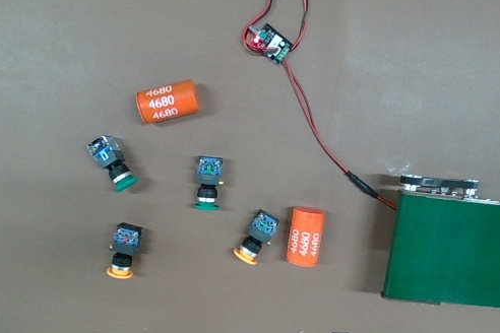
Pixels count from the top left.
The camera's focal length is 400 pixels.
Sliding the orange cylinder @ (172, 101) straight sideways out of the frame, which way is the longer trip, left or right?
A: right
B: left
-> A
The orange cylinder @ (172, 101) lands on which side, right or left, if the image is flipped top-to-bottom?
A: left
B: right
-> A
